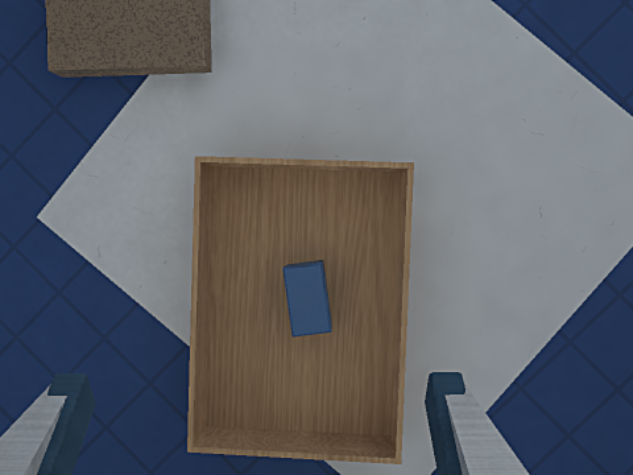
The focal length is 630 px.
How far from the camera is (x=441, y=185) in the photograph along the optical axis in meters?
0.441

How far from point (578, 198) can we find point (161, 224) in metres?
0.292

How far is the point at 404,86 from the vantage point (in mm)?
439

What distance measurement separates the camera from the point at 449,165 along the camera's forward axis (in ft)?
1.444

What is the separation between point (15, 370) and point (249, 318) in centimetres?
18.0

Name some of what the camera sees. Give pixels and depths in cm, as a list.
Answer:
- block (307, 298): 41.7 cm
- tray (248, 319): 44.8 cm

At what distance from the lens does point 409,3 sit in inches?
17.18

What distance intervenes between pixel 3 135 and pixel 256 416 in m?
0.274

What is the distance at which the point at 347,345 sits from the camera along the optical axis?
446 millimetres

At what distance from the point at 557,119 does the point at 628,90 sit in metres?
0.052

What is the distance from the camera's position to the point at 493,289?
0.443 m

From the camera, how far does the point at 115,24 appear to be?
1.385 ft

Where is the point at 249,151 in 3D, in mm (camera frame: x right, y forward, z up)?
(-47, 446, 61)

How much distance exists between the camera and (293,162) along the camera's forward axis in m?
0.401

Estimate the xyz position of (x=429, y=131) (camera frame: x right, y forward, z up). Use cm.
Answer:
(7.8, 44.0, 7.4)
